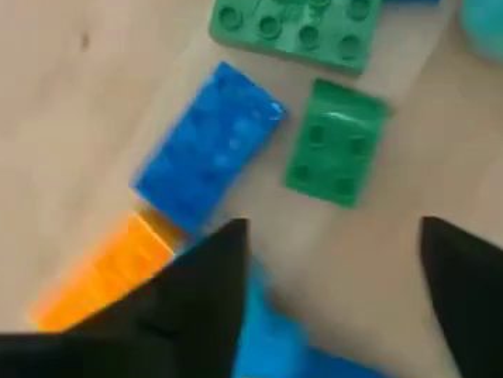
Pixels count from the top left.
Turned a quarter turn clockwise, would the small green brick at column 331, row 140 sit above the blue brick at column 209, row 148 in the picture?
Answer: no
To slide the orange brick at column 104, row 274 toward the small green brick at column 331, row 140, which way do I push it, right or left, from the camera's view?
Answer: right
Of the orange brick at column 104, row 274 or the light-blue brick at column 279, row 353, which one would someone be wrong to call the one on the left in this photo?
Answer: the light-blue brick
